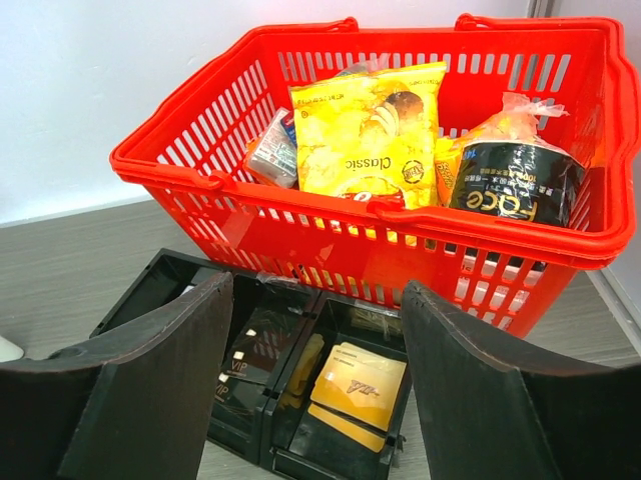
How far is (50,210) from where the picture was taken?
31.28 inches

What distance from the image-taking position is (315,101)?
45.0 cm

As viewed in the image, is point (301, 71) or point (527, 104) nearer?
point (527, 104)

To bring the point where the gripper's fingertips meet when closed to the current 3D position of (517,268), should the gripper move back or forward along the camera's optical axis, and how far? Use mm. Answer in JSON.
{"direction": "forward", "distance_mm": 130}

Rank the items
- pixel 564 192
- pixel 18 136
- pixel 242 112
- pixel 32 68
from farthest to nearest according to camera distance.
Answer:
1. pixel 18 136
2. pixel 32 68
3. pixel 242 112
4. pixel 564 192

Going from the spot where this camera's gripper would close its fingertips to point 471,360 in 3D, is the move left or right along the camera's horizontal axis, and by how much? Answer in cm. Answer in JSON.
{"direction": "right", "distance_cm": 3.3}

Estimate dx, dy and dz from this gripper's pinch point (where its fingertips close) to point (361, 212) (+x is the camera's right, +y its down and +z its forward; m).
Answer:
(0.031, -0.037, 0.130)

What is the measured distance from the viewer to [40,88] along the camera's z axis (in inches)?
24.28

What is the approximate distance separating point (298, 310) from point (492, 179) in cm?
27.0

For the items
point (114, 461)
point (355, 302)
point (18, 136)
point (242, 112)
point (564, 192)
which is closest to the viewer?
point (114, 461)

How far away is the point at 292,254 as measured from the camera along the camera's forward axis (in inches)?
16.05

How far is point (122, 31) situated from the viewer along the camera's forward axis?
56.2 centimetres

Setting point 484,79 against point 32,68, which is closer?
point 484,79

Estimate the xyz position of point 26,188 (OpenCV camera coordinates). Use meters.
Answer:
(-0.575, -0.100, 0.755)

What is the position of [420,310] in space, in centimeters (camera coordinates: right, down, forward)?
(3.0, 2.2, 12.1)

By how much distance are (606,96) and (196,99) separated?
419 millimetres

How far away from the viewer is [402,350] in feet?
1.458

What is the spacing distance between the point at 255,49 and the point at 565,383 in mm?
590

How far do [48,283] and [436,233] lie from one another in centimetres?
65.0

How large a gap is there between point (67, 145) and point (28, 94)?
0.096m

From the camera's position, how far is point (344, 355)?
1.456ft

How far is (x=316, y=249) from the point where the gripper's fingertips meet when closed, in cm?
22.9

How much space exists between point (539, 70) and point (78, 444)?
1.731 feet

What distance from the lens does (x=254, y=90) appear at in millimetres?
565

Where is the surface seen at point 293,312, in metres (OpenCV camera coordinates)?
(-0.035, 0.091, 0.488)

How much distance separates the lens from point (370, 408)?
0.402m

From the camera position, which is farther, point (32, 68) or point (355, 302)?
point (32, 68)
